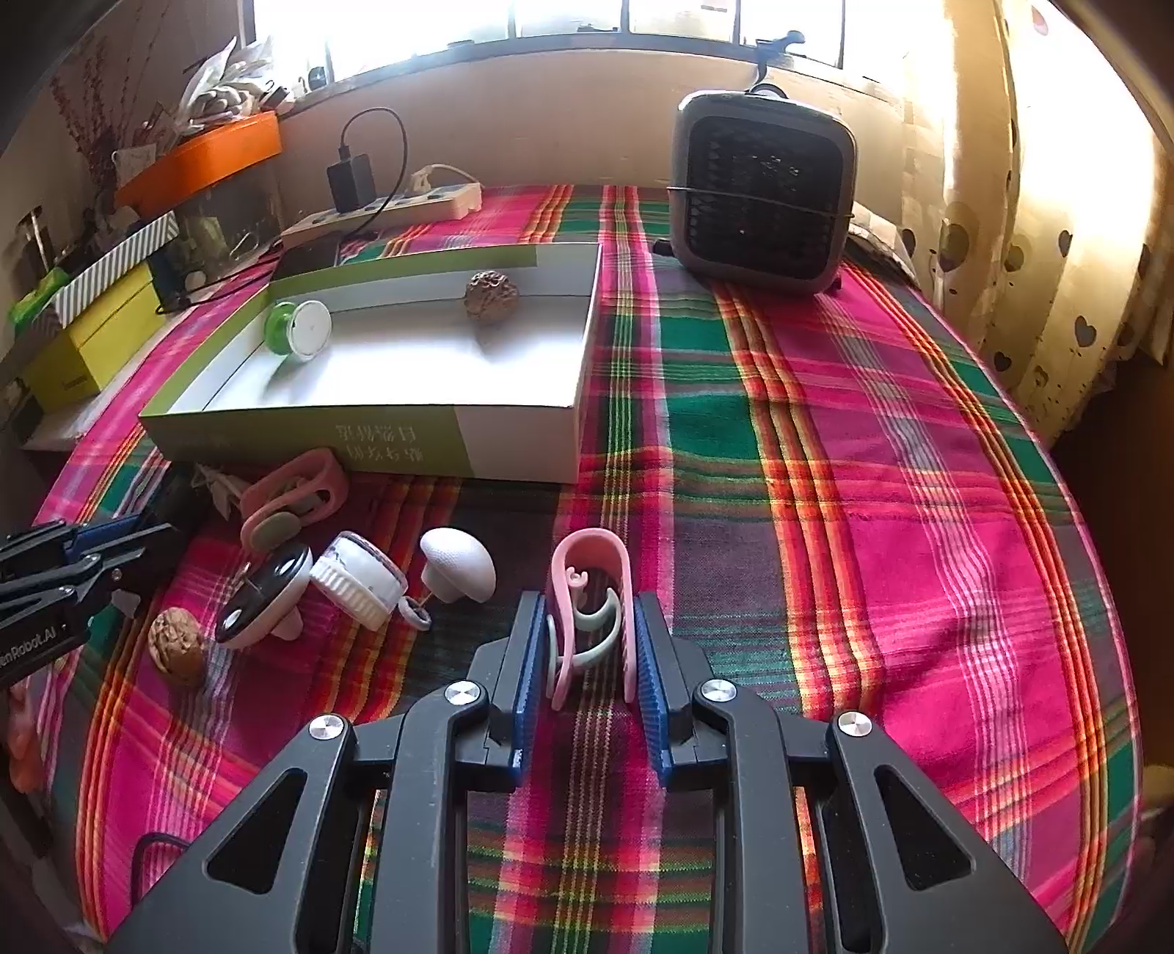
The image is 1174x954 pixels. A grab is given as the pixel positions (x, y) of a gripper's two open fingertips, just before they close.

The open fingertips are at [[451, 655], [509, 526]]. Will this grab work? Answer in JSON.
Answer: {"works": true}

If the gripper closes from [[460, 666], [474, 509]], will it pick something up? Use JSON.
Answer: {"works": true}

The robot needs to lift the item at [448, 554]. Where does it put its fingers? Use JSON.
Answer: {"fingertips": [[466, 649], [467, 523]]}

